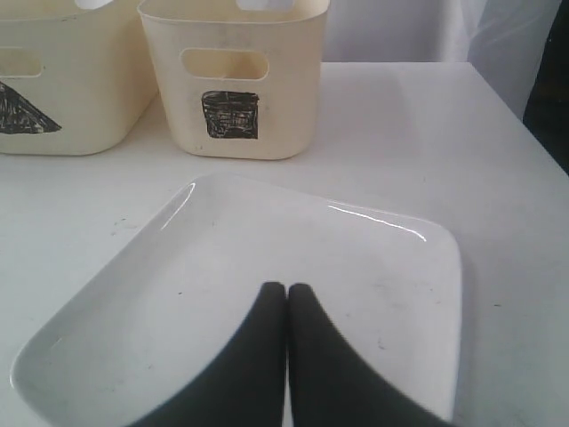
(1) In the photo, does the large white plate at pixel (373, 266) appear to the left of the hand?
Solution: Nope.
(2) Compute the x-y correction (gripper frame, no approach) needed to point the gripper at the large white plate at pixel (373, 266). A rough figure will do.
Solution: Right by 7 centimetres, then down by 10 centimetres.
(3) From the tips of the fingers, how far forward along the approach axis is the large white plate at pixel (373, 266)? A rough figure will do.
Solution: 20 centimetres.
